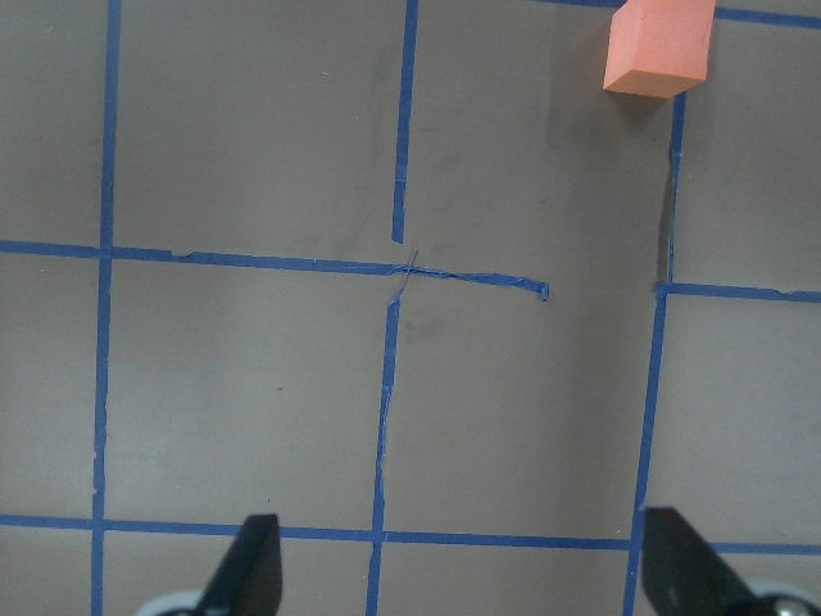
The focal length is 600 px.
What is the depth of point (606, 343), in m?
0.53
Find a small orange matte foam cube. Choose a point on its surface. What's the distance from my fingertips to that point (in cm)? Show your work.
Where the fingertips would meet: at (457, 524), depth ≈ 16.0 cm
Small orange matte foam cube: at (660, 37), depth ≈ 45.3 cm
Forward = object depth - fingertip depth = 45.3 - 16.0 = 29.3 cm
Right of the fingertips ≈ 17.7 cm
Down from the fingertips ≈ -26.6 cm
Distance = √(forward² + right² + down²) = √(29.3² + 17.7² + (-26.6)²) = 43.4 cm
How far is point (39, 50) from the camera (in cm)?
48.4
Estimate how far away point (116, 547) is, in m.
0.52
